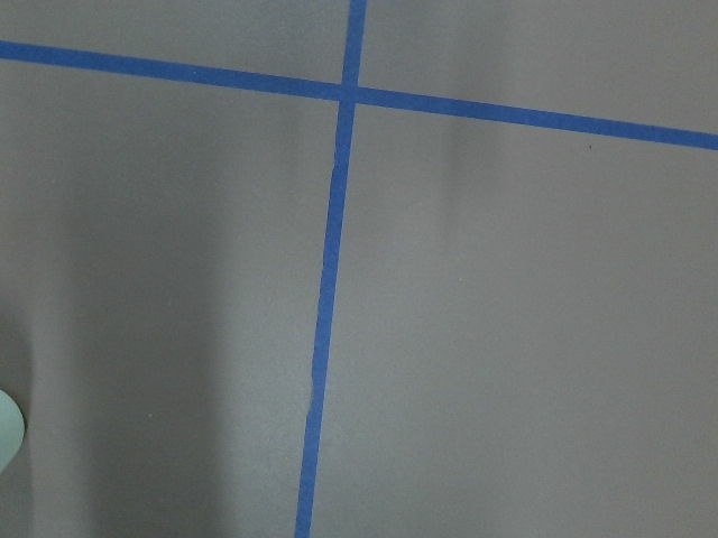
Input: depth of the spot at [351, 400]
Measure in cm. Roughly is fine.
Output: 35 cm
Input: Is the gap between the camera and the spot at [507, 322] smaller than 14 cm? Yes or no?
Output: no
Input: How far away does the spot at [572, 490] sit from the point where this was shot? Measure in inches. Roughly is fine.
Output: 15 in
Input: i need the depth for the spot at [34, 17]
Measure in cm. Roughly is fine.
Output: 30 cm
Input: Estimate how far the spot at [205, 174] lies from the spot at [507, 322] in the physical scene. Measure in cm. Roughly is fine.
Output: 22 cm
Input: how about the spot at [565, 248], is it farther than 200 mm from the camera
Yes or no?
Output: yes
